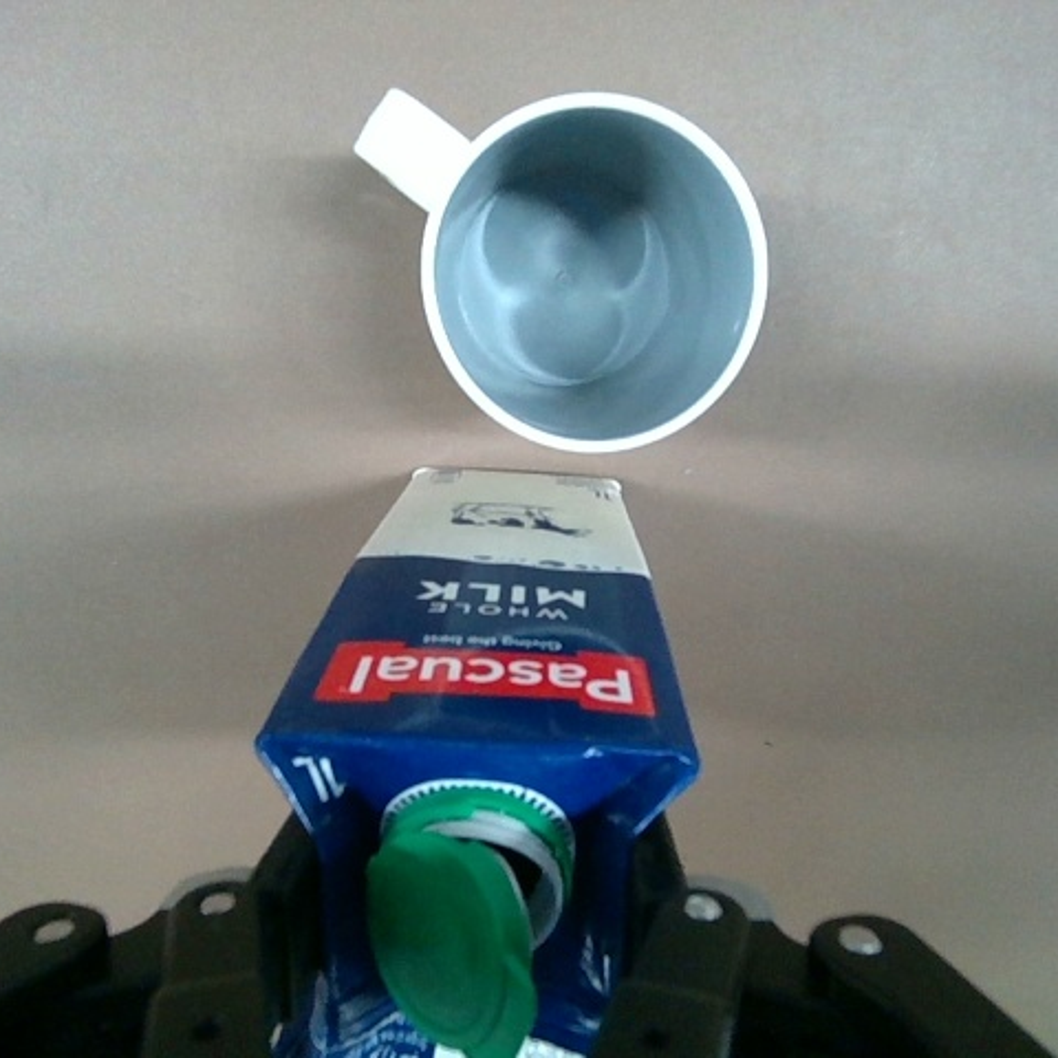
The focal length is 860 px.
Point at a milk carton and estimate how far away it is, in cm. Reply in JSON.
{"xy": [472, 739], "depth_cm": 13.1}
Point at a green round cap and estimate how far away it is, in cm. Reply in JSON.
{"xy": [448, 920], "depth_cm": 12.3}
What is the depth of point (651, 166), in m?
0.234
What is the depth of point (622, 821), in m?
0.135
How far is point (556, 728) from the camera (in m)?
0.136
